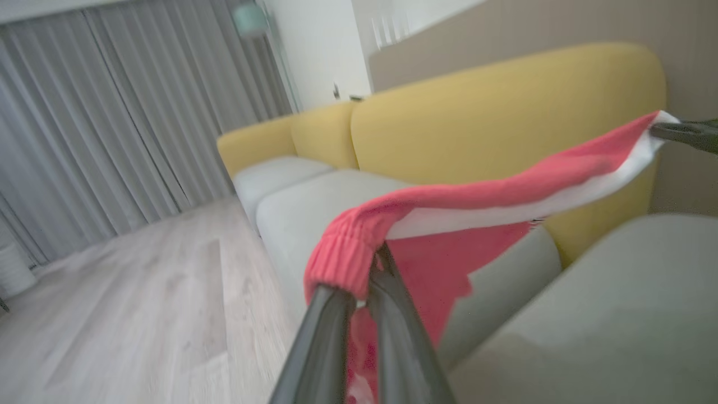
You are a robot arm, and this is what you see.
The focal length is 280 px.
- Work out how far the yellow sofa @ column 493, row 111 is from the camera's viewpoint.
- 0.69 meters
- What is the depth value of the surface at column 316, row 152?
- 1.99 meters
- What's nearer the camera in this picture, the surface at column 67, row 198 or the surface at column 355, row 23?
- the surface at column 355, row 23
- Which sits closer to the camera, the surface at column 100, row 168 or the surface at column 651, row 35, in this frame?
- the surface at column 651, row 35
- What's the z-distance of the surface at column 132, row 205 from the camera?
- 2.77 meters
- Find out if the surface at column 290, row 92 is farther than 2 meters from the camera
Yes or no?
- yes
